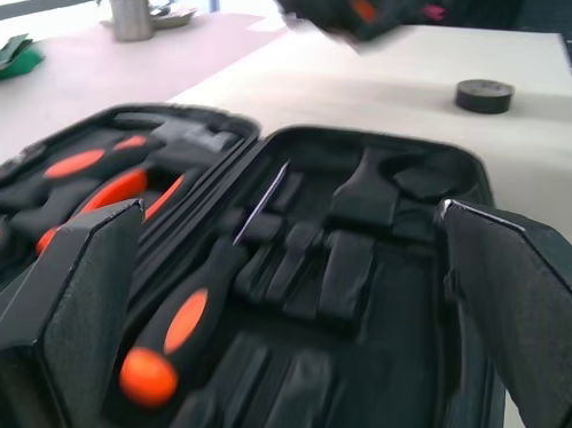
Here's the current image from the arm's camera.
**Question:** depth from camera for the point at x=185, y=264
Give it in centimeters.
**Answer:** 21

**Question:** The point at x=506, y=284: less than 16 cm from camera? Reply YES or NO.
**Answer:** YES

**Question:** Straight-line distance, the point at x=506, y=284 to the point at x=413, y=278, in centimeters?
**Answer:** 14

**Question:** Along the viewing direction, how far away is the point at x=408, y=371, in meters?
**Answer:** 0.18

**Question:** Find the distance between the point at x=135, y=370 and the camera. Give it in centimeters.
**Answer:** 16

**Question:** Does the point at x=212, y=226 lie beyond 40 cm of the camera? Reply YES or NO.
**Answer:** NO

